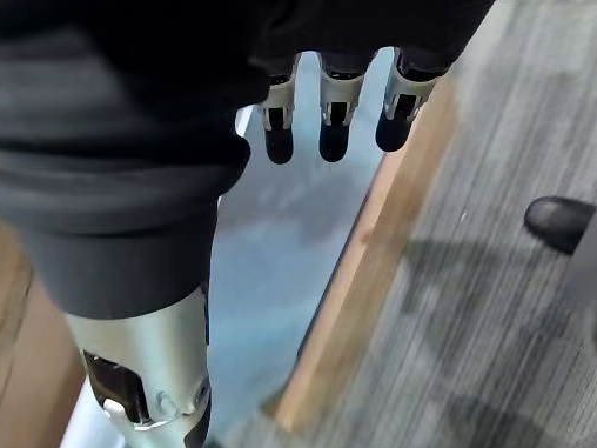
1. Which is at less depth: point x=386, y=320 or point x=202, y=354?
point x=202, y=354
2. Find the depth of point x=420, y=407. (Unit: centimetres)
about 56.6 cm
3. For this image, determine the depth of point x=149, y=385. (Unit: centimetres)
about 6.8 cm
4. how about point x=1, y=395, is it farther than 7.2 cm from the camera
yes
